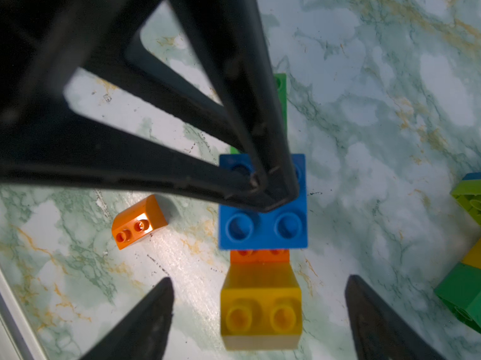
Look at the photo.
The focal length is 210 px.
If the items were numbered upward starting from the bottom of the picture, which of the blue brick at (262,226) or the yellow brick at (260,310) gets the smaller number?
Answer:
the yellow brick
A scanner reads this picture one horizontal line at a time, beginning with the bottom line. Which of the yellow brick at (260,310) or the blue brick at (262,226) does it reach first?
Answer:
the yellow brick
